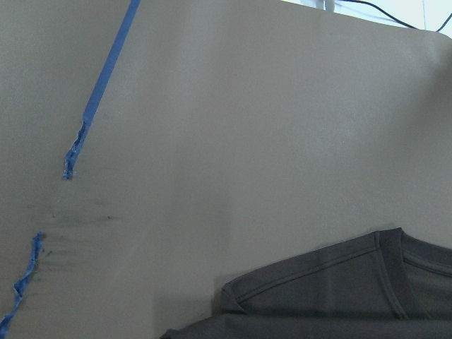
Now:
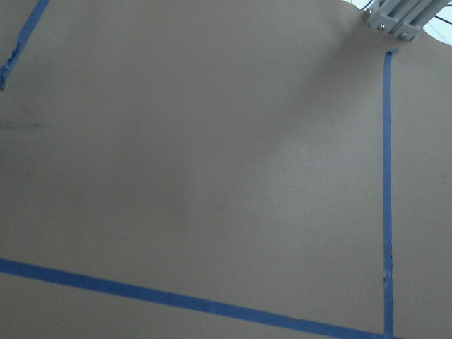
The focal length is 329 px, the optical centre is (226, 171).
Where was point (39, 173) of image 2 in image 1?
[114, 275]
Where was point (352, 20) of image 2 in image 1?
[443, 53]
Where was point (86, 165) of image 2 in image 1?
[164, 262]
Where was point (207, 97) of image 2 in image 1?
[290, 167]
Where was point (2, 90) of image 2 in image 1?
[71, 179]
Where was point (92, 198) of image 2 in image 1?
[173, 303]
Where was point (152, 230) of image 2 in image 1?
out of view
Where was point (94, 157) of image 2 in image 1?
[172, 252]
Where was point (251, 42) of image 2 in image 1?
[332, 95]
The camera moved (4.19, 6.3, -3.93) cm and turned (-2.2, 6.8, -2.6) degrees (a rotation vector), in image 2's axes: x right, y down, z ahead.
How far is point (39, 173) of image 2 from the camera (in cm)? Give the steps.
In image 1: (114, 275)
Lens distortion: small
Corrected for the turn = (114, 275) rotated by (2.2, -6.8, 2.6) degrees = (65, 260)
Shift in y = 260 - 173 = 87 px
Pixels from centre = 260 - 171 = 89 px
Depth = (focal length * move down - pixels from centre * move ahead) / shift = (329 * 6.3 - 89 * (-3.93)) / 87 = (2072.7 - (-349.77)) / 87 = 2422.47 / 87 = 27.8 cm
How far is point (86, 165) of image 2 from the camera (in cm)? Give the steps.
In image 1: (164, 262)
Lens distortion: small
Corrected for the turn = (164, 262) rotated by (2.2, -6.8, 2.6) degrees = (119, 247)
Shift in y = 247 - 165 = 82 px
Pixels from centre = 247 - 171 = 76 px
Depth = (focal length * move down - pixels from centre * move ahead) / shift = (329 * 6.3 - 76 * (-3.93)) / 82 = (2072.7 - (-298.68)) / 82 = 2371.38 / 82 = 28.9 cm
